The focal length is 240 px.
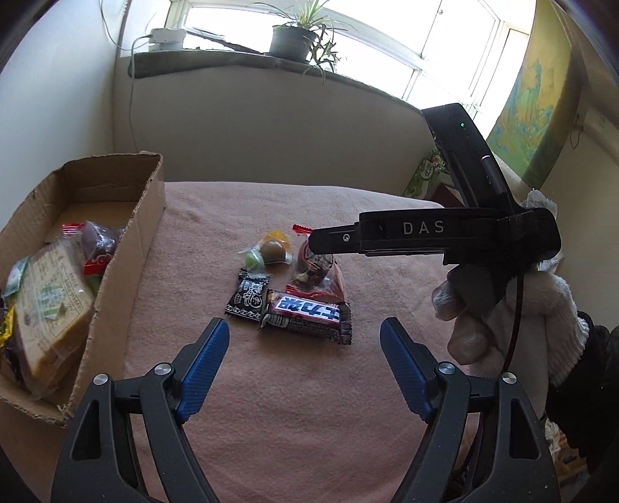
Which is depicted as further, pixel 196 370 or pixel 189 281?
pixel 189 281

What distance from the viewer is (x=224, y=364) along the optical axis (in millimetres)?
152

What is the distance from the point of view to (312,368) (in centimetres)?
16.8

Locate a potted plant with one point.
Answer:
[293, 36]

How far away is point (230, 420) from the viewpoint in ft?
0.405

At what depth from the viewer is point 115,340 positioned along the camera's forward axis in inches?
4.32

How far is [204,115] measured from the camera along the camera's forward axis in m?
0.542

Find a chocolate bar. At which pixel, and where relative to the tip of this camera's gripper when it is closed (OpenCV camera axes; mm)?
(308, 318), offset (3, 12, 48)

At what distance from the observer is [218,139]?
612 mm

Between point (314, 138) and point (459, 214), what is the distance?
28.17 inches

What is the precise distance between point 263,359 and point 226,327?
0.067m

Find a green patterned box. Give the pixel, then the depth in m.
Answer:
[428,173], 0.889 m

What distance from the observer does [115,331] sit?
0.366 ft

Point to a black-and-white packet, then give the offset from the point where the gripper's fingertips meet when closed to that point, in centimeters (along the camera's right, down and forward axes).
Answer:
(248, 296), offset (-4.6, -0.2, 5.8)

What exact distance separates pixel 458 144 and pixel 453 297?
101 mm

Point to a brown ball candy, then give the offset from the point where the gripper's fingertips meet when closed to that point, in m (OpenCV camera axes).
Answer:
(271, 250), offset (-0.031, -0.041, 0.097)

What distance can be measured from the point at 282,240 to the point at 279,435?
182 millimetres

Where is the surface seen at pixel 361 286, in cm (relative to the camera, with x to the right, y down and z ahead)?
(6.0, 3.1, 24.5)

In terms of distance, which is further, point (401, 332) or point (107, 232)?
point (107, 232)

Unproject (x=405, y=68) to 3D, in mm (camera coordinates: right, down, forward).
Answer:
(723, -1351, 1194)

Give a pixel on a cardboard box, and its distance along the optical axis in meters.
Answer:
[128,248], 0.135 meters

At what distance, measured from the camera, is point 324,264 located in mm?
215
